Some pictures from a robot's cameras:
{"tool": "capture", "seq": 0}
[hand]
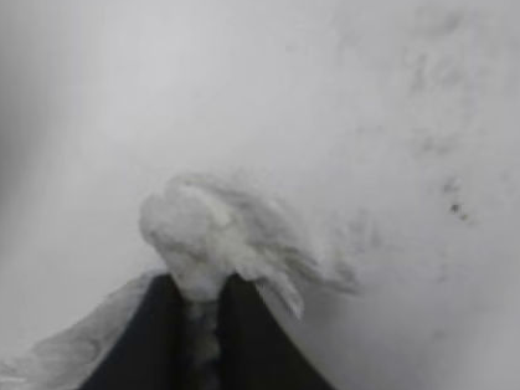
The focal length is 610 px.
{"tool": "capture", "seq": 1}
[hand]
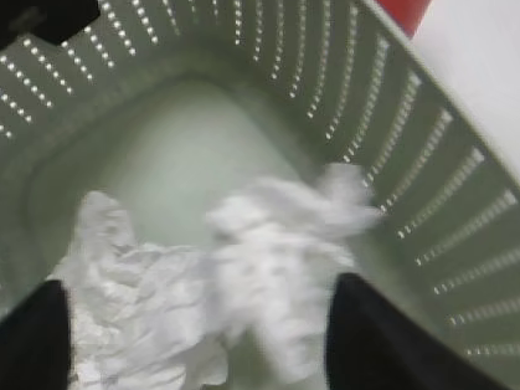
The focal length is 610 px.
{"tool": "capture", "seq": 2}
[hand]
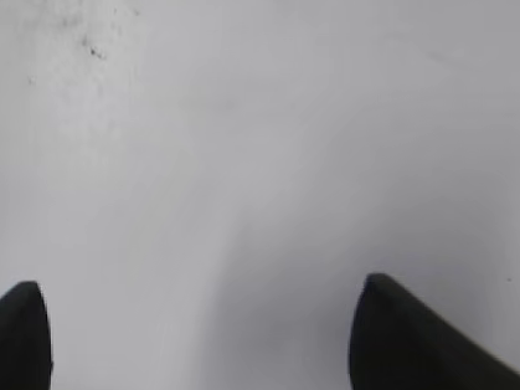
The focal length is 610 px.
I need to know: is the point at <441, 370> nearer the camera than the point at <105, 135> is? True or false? True
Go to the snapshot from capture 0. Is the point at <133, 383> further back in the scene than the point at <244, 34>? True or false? False
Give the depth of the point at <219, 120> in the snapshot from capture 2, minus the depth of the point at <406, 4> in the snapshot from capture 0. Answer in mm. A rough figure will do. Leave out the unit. 107
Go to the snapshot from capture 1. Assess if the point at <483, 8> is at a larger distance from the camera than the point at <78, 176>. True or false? True
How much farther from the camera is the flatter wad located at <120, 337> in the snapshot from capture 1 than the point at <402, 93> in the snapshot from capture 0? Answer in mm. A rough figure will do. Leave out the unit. 120
